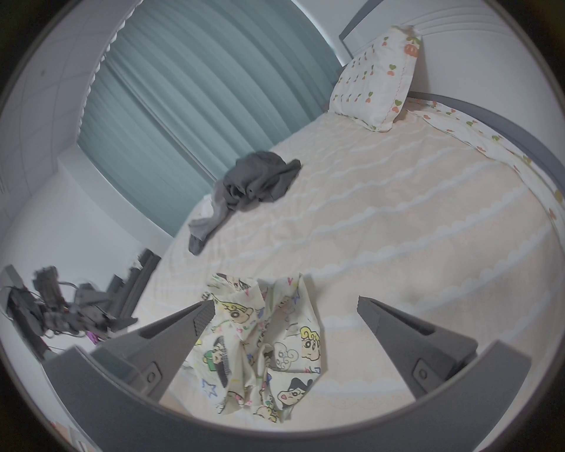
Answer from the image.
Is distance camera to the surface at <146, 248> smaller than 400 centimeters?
yep

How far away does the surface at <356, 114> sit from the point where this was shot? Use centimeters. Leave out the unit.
48.5

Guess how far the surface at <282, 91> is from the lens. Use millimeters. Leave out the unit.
1020

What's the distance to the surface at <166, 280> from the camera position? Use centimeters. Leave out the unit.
66.7

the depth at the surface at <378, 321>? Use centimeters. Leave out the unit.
6.4

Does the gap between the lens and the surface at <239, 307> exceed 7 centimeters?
yep

